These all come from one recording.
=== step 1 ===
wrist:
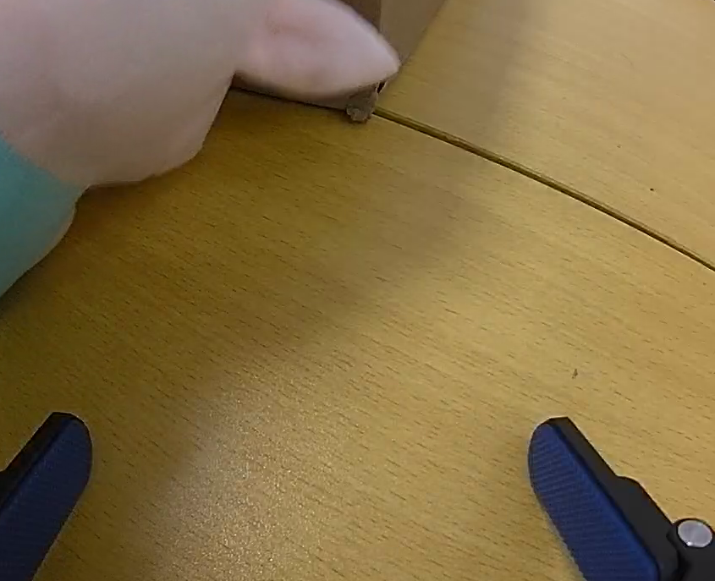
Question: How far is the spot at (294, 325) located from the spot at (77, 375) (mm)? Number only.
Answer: 59

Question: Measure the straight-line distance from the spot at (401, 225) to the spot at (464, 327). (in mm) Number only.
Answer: 37

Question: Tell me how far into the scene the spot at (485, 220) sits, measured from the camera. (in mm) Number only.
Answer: 158

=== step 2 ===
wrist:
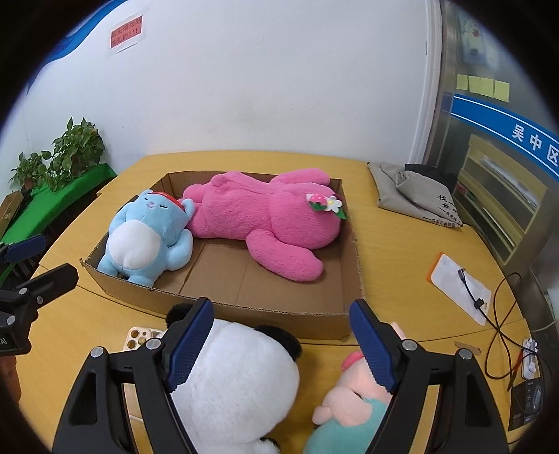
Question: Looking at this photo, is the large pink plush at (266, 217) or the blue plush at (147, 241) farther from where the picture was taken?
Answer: large pink plush

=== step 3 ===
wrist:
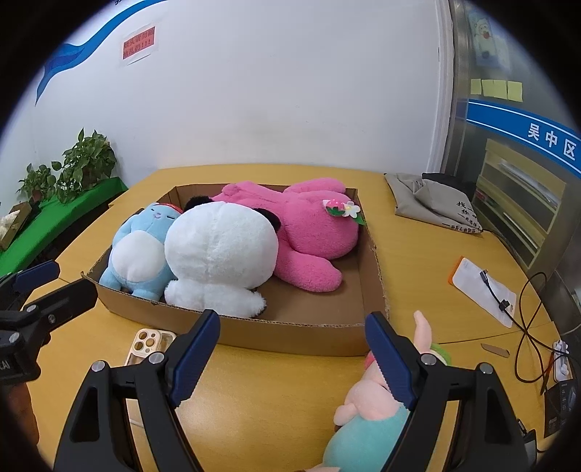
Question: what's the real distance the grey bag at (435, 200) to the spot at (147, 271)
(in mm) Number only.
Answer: 720

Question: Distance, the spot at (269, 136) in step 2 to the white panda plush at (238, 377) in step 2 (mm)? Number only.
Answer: 881

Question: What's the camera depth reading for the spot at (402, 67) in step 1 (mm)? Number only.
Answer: 201

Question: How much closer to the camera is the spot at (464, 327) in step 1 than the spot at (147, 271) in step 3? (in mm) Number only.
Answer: 139

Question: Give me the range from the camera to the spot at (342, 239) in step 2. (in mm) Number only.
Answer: 378

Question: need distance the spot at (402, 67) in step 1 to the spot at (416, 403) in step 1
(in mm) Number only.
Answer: 142

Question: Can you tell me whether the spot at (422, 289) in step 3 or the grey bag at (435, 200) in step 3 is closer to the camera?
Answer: spot at (422, 289) in step 3

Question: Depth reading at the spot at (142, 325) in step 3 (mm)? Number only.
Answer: 278

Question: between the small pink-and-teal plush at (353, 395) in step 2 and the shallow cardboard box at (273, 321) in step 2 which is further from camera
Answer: shallow cardboard box

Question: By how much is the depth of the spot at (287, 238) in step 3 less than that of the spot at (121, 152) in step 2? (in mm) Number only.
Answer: 524

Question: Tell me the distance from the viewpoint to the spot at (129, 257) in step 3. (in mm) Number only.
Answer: 269

